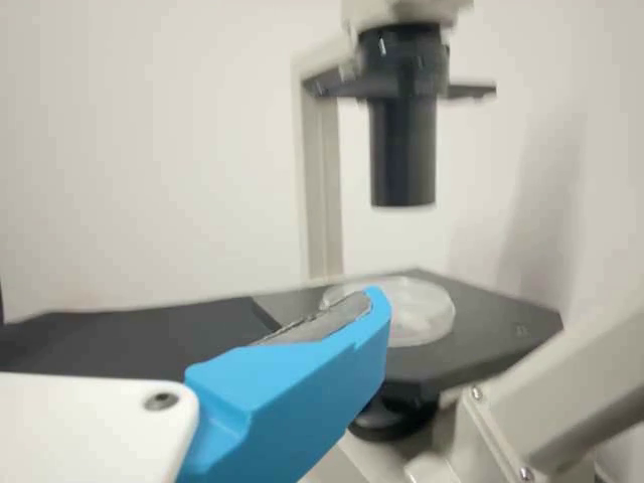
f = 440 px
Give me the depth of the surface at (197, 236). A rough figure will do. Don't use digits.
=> ninety-one centimetres
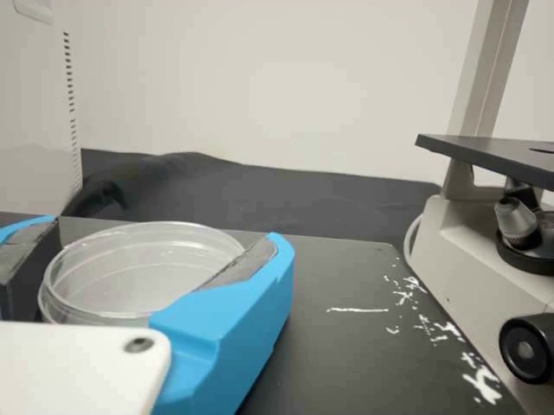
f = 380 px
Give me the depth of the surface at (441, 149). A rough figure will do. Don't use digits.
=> forty-one centimetres
